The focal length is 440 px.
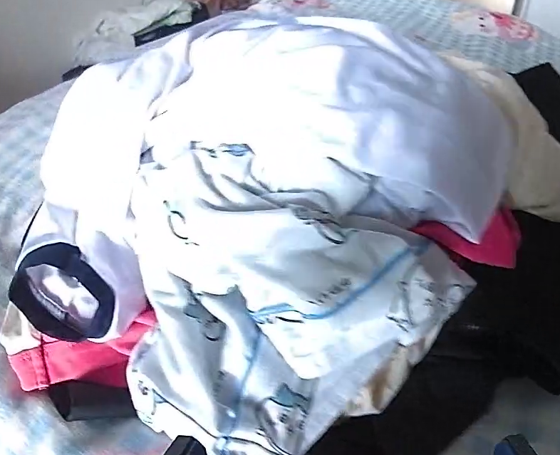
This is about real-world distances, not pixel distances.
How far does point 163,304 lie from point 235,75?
0.121 m

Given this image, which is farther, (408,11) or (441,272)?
(408,11)

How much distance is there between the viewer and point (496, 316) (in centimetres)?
23.0

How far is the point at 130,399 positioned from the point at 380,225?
0.539ft

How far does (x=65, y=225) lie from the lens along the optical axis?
0.229 meters

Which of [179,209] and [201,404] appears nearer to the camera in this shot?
[201,404]

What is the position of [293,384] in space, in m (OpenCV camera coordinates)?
(0.005, 0.070, 0.190)

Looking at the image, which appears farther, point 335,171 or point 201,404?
point 335,171

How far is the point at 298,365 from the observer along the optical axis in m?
0.188

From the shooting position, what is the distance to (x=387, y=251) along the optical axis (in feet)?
0.631

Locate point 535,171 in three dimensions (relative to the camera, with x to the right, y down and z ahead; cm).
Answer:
(17.1, -4.6, 26.5)

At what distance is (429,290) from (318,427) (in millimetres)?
84

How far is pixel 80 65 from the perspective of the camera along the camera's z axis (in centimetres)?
124.9

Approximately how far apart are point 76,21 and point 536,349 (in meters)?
1.563

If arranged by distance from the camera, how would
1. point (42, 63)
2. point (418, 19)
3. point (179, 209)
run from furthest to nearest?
point (42, 63)
point (418, 19)
point (179, 209)

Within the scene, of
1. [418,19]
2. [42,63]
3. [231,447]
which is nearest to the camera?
[231,447]

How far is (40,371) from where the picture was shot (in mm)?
216

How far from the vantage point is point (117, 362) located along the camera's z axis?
0.751 ft

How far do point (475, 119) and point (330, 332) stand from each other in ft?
0.505

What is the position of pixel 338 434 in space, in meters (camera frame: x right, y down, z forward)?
(0.029, 0.105, 0.205)

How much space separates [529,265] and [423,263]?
0.104 metres

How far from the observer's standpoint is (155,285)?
208 mm

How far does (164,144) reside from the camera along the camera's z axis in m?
0.221
